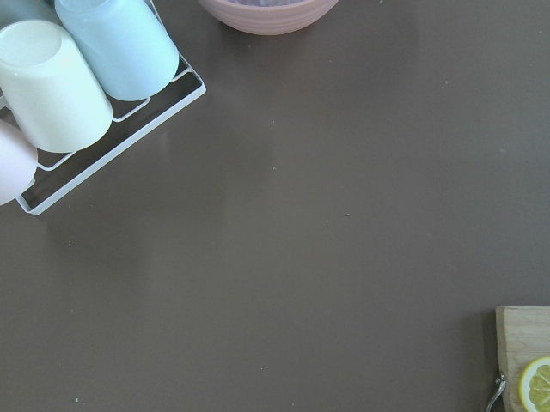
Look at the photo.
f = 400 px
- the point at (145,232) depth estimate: 40.8 cm
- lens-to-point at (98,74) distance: 32.1 cm
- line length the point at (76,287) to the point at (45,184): 11.5 cm
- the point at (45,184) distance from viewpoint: 41.8 cm
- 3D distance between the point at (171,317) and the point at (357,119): 27.8 cm
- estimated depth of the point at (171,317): 39.1 cm
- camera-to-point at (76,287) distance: 39.8 cm
